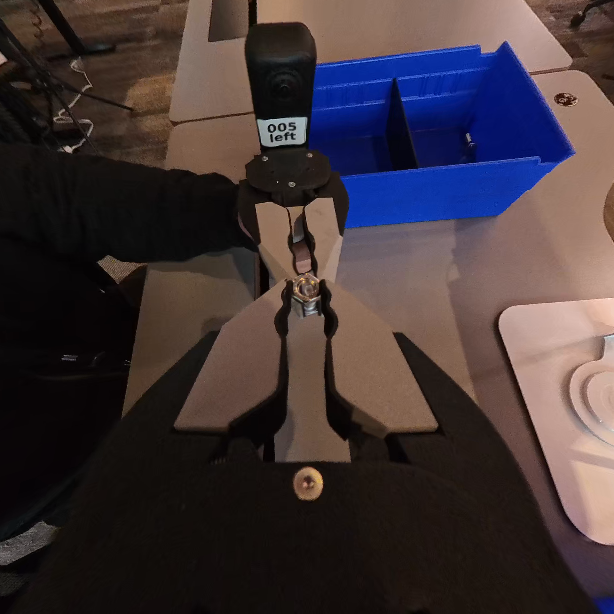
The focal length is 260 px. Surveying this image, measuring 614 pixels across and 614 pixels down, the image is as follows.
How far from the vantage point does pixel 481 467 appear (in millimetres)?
56

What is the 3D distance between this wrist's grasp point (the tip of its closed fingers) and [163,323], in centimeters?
26.9

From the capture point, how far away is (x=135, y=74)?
1948 millimetres

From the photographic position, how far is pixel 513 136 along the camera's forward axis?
335 mm

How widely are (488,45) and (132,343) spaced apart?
34.08 inches

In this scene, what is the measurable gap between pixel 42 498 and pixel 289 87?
49.7 cm

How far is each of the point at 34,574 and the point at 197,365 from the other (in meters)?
0.470

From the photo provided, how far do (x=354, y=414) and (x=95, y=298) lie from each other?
45.8 cm

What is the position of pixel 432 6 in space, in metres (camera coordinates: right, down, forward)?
(0.280, -0.668, 0.573)

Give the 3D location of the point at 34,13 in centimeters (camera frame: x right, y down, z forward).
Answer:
(-257.5, -277.1, 243.0)

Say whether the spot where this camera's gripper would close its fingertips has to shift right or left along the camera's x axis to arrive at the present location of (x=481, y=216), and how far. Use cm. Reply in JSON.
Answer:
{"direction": "right", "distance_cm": 24.5}

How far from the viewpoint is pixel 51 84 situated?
1423 millimetres

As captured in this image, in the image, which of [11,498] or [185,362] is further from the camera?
[11,498]

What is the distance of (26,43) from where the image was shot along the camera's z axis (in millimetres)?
2243

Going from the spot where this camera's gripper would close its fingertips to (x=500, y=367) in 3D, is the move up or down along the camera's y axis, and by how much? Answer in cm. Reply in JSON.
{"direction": "down", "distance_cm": 8.3}

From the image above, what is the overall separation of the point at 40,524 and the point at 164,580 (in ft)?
4.737

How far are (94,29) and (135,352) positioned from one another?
3566 mm

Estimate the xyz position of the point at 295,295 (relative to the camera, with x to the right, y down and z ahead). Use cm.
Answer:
(-0.7, -0.7, 14.8)

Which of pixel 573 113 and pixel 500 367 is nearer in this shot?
pixel 500 367

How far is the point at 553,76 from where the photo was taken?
0.460m

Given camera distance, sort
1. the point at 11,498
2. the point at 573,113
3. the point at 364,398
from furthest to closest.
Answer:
1. the point at 573,113
2. the point at 11,498
3. the point at 364,398

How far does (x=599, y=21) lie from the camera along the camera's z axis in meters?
1.732

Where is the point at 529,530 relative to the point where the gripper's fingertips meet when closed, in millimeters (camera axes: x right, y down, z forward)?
(41, 56, -105)

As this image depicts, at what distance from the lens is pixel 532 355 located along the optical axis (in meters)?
0.288

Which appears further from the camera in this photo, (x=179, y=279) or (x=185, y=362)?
(x=179, y=279)

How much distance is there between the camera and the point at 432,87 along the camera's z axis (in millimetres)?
380

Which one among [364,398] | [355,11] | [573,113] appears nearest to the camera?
[364,398]
